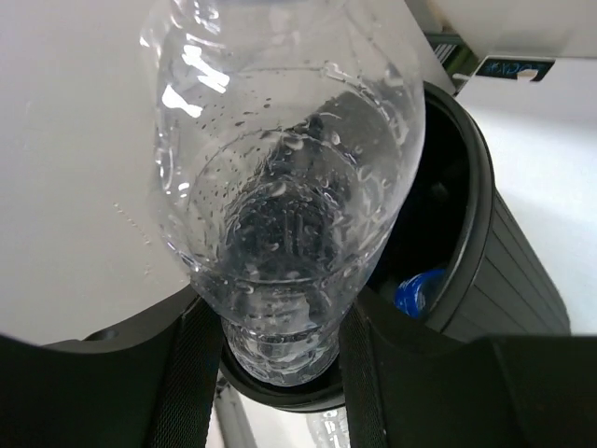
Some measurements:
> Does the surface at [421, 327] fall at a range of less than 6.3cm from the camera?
no
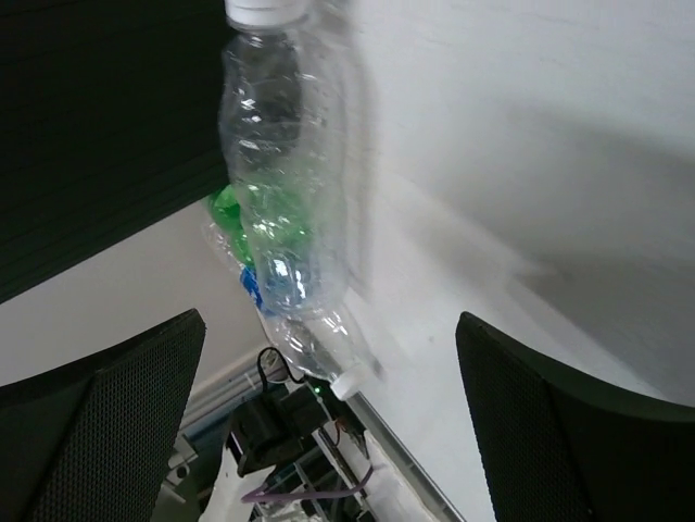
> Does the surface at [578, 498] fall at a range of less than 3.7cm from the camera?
no
